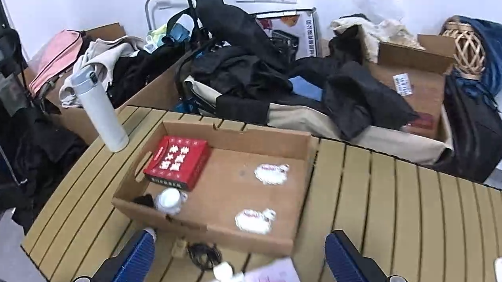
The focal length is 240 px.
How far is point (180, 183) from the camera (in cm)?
43.7
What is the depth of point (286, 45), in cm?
80.9
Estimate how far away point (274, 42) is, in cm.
79.3
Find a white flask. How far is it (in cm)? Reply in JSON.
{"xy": [98, 111], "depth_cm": 47.1}
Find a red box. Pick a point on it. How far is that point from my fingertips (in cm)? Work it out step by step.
Where the fingertips would meet: at (241, 232), depth ≈ 12.9 cm
Red box: at (177, 159), depth ≈ 47.1 cm
Ahead = object depth − fingertip depth = 47.1 − 12.9 = 34.2 cm
Right of the fingertips ≈ -12.3 cm
Down from the fingertips ≈ -4.9 cm
Straight-line distance = √(ahead² + right² + down²) = √(34.2² + (-12.3)² + (-4.9)²) = 36.7 cm
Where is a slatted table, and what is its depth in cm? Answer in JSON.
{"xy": [402, 197], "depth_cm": 39.0}
